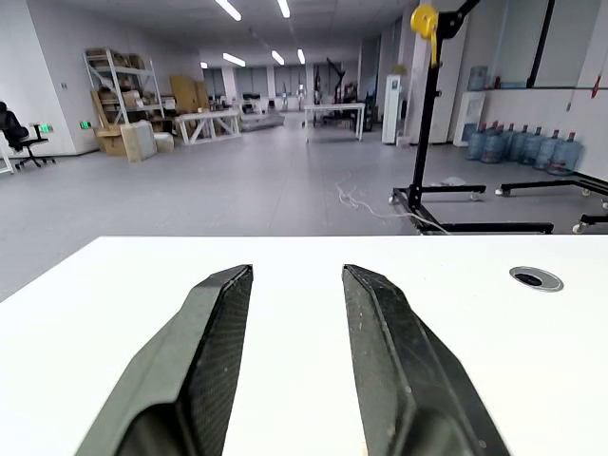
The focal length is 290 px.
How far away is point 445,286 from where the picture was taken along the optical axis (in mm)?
337

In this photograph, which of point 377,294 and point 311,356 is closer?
point 377,294

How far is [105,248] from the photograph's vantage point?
1.484 feet

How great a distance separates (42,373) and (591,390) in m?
0.46

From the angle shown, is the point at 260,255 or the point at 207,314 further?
the point at 260,255

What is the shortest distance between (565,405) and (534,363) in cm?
3.8

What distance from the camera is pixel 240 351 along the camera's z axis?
0.269 feet

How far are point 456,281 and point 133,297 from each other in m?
0.38

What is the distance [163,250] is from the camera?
43.7 cm

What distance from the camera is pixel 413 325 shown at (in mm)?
63

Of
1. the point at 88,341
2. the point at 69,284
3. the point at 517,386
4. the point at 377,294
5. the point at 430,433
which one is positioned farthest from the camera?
the point at 69,284

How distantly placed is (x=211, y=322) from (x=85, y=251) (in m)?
0.50

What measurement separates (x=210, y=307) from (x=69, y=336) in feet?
1.05

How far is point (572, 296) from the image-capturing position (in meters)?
0.32

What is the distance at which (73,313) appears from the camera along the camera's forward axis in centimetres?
32.4

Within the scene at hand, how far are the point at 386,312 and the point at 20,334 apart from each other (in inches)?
15.63

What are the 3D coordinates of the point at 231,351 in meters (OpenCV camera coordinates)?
(-0.019, 0.026, 0.074)

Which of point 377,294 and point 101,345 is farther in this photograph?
point 101,345

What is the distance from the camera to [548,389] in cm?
22.3

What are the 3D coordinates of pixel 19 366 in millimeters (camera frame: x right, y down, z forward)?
(-262, 108, 262)

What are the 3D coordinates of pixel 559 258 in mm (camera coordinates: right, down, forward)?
(336, 13, 379)

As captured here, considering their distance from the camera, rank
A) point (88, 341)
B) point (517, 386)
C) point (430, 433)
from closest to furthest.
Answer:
point (430, 433)
point (517, 386)
point (88, 341)

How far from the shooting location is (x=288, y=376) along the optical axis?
9.50 inches
